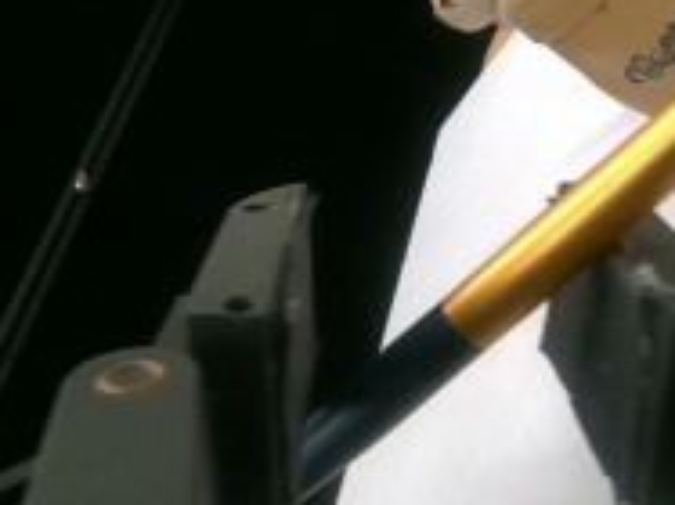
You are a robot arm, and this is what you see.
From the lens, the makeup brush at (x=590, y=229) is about 85 mm away.
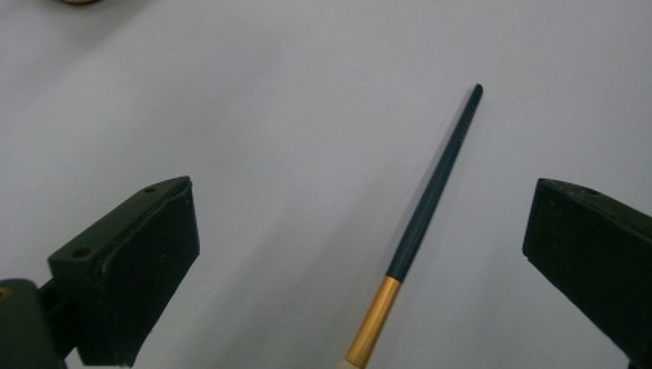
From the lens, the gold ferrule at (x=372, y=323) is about 126 mm away.
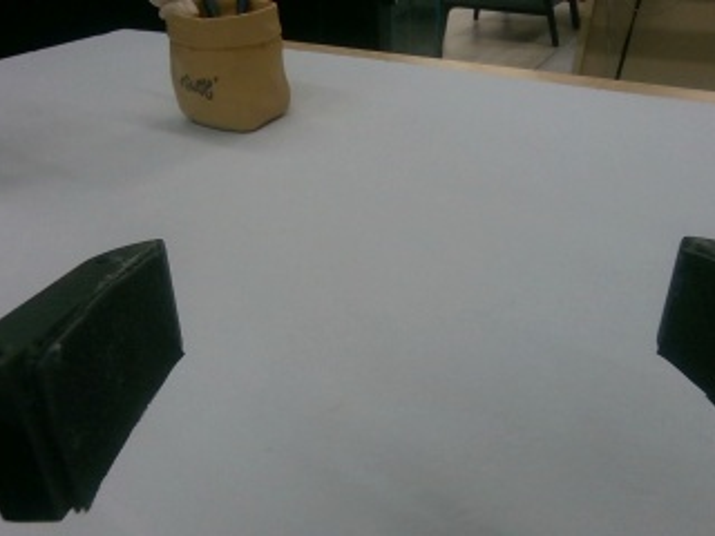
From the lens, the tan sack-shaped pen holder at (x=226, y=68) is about 329 mm away.
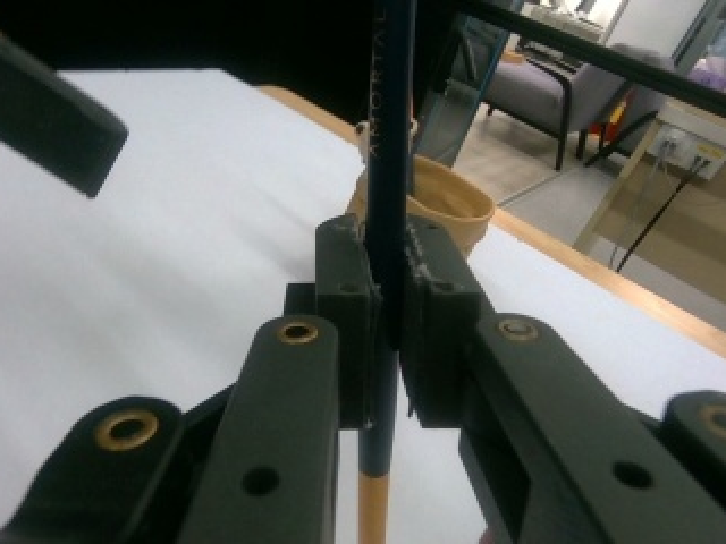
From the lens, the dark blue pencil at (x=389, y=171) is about 92 mm away.
